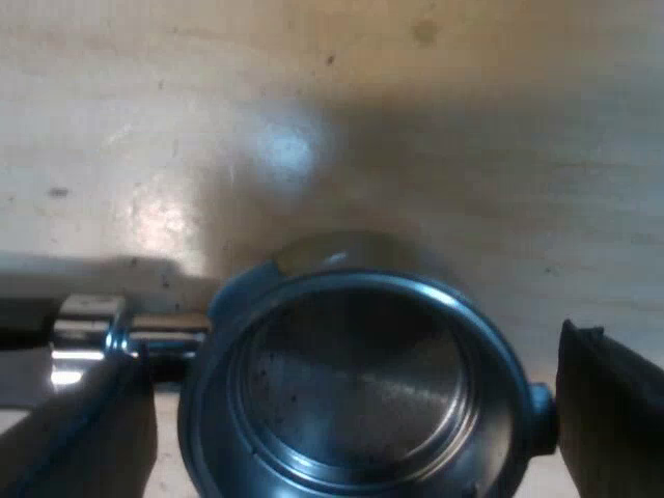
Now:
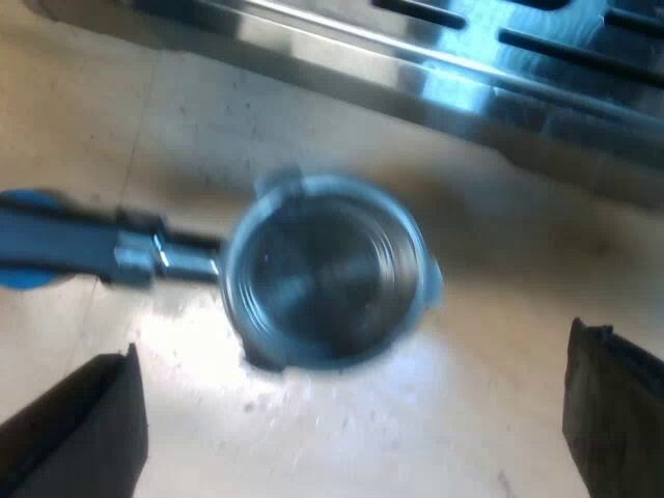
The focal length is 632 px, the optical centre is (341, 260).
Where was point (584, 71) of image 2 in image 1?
out of view
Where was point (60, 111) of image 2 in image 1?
out of view
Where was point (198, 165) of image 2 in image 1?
out of view
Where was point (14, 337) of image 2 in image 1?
out of view
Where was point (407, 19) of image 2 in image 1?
out of view
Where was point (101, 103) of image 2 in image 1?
out of view
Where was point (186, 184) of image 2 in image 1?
out of view
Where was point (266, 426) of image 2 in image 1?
out of view
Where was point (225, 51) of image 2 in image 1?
out of view
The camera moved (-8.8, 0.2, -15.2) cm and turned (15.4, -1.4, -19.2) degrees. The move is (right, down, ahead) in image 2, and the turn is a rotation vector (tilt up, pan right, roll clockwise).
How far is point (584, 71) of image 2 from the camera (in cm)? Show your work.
Match in image 1: out of view, so can't triangulate
Depth: about 22.4 cm
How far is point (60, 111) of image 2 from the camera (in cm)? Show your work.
Match in image 1: out of view, so can't triangulate
Depth: about 32.2 cm
